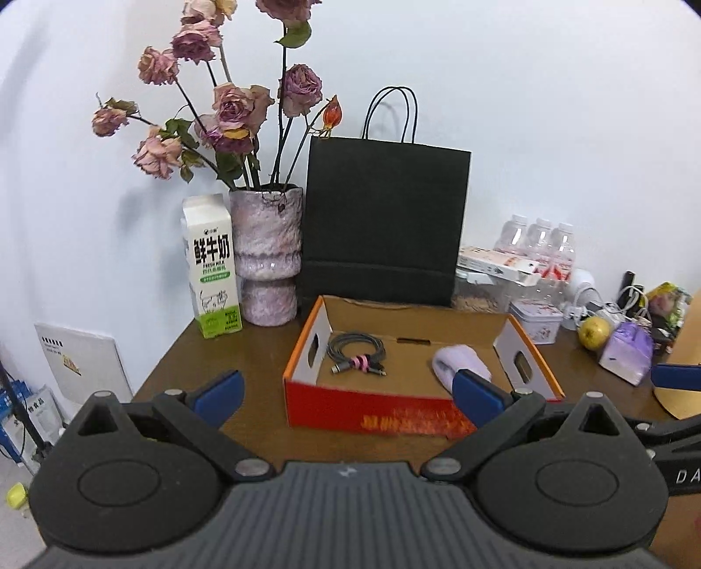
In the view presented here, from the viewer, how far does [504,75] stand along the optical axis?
48.1 centimetres

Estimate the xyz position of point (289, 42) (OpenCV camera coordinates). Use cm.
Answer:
(-6.4, -27.0, 27.5)

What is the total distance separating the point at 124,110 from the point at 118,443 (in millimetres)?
533

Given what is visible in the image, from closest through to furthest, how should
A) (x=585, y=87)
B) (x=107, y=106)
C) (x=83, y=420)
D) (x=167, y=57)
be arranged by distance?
(x=83, y=420), (x=167, y=57), (x=107, y=106), (x=585, y=87)

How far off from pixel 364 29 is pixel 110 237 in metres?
0.71

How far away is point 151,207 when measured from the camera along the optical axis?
1.957ft

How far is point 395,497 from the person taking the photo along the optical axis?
50 mm

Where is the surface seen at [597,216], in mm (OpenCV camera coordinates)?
(574, -172, 579)

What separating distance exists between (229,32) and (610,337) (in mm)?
926

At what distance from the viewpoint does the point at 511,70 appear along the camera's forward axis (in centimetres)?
47.4

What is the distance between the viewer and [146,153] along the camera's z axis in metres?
0.34

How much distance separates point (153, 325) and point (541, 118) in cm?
100.2

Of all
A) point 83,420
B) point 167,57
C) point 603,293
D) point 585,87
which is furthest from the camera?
point 603,293

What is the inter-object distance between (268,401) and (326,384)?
8.3 centimetres

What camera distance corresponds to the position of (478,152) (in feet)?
1.80

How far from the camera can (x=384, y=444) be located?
0.34 m

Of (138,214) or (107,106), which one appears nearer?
(107,106)

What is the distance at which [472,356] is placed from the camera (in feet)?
1.41

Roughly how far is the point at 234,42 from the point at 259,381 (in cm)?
61.5

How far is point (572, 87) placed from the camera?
1.540 ft

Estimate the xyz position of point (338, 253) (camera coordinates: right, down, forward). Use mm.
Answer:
(-17, -60, 520)

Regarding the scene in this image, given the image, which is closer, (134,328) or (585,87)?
(585,87)
